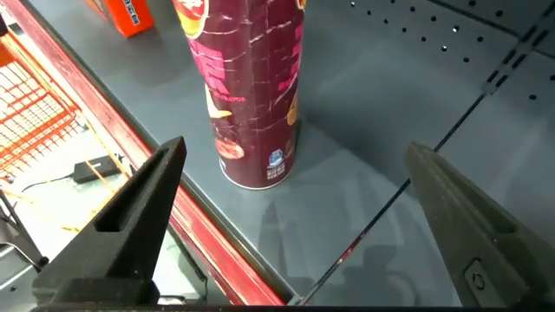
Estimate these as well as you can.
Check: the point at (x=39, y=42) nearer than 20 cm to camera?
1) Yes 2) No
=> 2
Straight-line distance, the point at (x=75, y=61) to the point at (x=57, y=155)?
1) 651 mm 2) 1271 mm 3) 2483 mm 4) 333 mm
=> 2
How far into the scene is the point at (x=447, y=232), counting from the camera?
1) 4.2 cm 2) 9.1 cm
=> 2
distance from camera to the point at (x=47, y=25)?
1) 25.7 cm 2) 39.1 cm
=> 2
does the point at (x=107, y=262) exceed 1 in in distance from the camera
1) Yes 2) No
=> 1
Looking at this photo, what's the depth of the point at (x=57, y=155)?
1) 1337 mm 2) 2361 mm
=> 1
